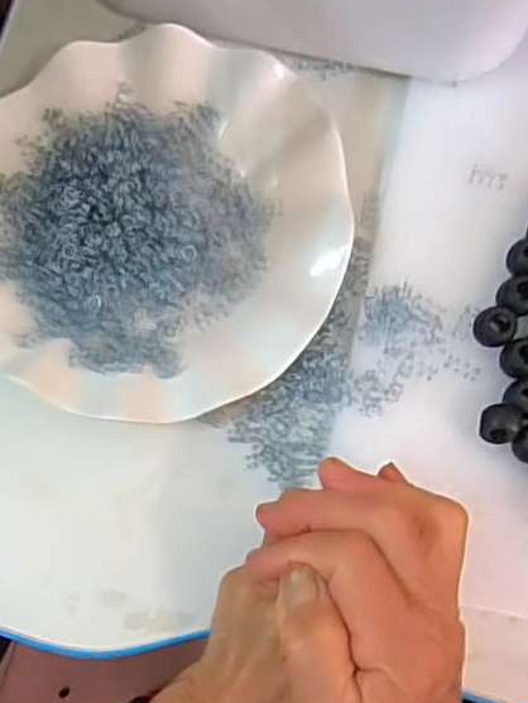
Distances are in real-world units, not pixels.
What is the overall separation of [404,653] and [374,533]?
0.044 meters

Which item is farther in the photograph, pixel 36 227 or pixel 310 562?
pixel 36 227

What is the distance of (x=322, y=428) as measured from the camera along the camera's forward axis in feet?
1.163

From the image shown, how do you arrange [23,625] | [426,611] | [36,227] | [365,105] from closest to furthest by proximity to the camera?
[426,611], [23,625], [36,227], [365,105]

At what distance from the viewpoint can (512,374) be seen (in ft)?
1.172

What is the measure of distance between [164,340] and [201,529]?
0.093 m

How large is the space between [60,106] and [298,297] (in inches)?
5.91

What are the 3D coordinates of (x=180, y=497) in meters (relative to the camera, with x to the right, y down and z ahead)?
(-0.040, 0.071, 0.341)

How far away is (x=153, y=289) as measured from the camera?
35.5 cm

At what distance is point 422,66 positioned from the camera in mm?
380

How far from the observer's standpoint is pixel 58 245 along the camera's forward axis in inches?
13.76

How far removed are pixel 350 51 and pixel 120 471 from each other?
0.722ft

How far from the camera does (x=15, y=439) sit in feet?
1.123

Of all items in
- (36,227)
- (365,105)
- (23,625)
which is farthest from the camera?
(365,105)

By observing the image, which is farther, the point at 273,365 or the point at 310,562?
the point at 273,365

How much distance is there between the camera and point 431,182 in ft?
1.288

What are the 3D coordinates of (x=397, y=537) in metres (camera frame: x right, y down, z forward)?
(0.047, 0.067, 0.261)

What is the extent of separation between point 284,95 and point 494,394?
6.65 inches

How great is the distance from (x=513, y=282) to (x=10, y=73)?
27.3cm

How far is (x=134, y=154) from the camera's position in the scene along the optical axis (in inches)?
14.49

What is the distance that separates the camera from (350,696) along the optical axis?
235 mm

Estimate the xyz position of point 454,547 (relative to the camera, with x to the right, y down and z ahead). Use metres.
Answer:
(0.071, 0.075, 0.278)
